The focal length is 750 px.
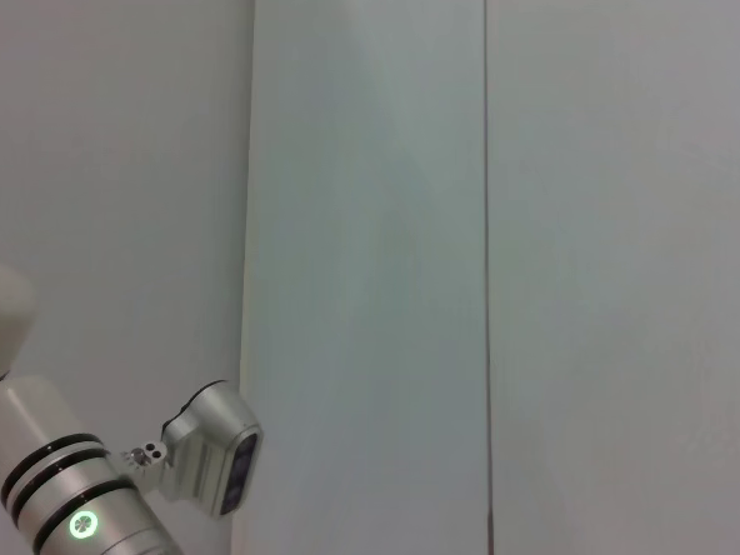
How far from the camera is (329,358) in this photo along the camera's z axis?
0.828 metres

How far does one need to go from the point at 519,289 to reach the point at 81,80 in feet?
1.948

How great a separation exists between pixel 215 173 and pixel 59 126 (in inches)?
7.85

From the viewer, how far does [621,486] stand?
1.745 feet

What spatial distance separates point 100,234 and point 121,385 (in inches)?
7.13

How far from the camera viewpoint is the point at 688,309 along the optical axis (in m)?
0.503

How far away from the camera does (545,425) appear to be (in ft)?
1.932

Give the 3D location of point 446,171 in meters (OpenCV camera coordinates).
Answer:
(0.070, -0.097, 0.692)

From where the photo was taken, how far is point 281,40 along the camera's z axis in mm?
938

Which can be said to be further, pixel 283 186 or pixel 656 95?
pixel 283 186

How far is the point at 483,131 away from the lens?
65.8cm

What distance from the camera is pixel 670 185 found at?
51.7 centimetres

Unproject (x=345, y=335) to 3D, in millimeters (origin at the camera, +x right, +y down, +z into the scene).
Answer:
(-26, 62, 808)

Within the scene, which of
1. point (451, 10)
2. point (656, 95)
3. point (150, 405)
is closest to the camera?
point (656, 95)

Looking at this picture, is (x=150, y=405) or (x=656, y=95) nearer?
(x=656, y=95)

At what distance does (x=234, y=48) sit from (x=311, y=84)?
0.640 feet

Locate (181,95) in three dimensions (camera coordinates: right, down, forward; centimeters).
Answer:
(-24.2, -23.4, 97.9)

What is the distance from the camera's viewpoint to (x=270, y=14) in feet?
3.144

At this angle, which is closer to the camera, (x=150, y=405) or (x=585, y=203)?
(x=585, y=203)

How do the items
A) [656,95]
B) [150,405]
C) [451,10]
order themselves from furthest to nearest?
[150,405] → [451,10] → [656,95]

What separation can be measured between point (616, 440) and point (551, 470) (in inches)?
2.53

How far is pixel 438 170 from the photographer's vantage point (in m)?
0.701

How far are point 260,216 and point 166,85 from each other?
20.4 centimetres
